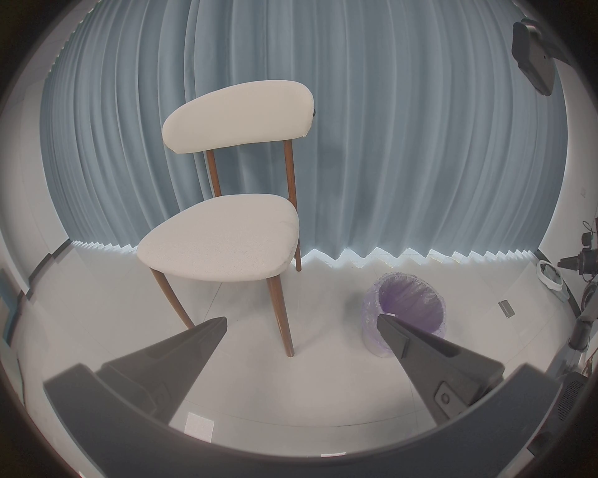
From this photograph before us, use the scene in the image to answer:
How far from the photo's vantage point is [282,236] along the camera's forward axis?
304 mm

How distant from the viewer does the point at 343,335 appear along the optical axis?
0.539 metres

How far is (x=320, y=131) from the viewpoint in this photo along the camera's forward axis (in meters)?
0.579

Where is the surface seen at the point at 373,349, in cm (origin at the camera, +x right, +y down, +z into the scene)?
(26.9, 40.1, 48.5)

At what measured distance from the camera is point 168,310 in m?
0.589

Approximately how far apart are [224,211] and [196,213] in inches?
3.60

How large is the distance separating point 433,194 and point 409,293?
0.571 m

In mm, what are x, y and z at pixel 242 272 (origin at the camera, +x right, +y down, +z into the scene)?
(-87, 51, 239)

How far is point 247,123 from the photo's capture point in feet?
1.245

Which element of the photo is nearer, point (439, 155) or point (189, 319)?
point (189, 319)

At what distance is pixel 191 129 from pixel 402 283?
82.8 centimetres

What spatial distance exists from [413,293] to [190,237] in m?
0.650

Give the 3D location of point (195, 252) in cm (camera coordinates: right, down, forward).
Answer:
(-19.8, 2.5, 27.4)

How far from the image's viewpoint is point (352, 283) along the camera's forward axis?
2.450 ft

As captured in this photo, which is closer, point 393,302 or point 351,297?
point 393,302

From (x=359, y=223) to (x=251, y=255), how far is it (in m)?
0.647

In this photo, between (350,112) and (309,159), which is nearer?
(350,112)

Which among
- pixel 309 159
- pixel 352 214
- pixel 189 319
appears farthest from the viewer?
pixel 352 214

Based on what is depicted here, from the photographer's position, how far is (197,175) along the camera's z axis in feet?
2.128

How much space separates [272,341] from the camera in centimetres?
52.6

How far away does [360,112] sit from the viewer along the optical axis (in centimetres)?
50.7

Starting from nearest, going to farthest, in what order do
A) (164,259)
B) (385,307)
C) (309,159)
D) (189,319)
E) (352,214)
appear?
(164,259)
(189,319)
(385,307)
(309,159)
(352,214)

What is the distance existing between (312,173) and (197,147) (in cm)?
46.2
